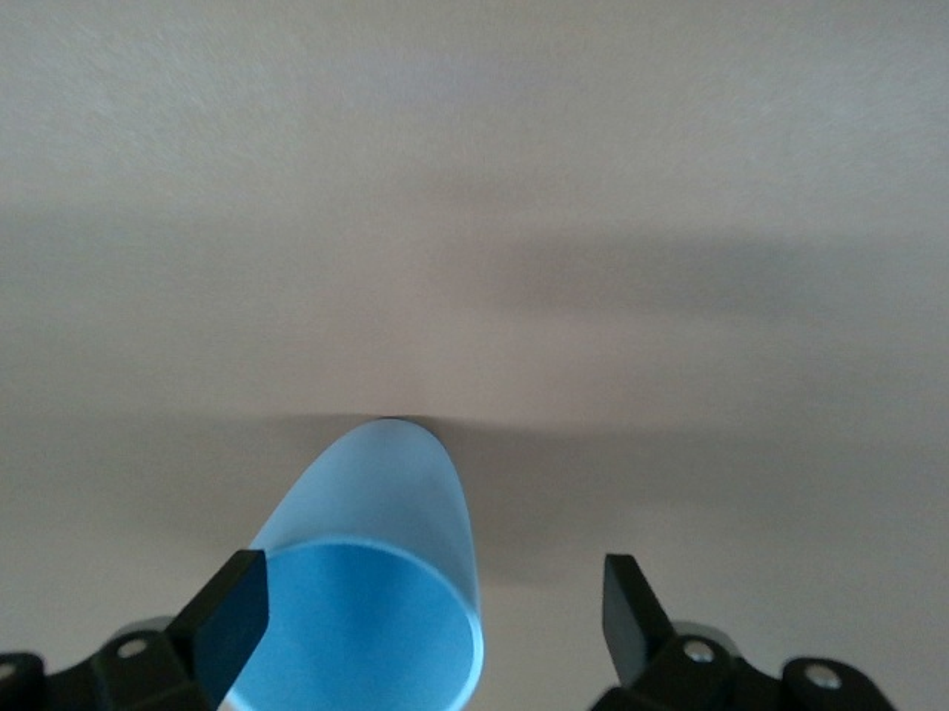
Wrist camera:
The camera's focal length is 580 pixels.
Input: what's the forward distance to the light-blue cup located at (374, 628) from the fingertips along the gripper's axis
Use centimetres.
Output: approx. 4.4cm
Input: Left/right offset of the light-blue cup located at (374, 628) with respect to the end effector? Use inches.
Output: left: 1.1in
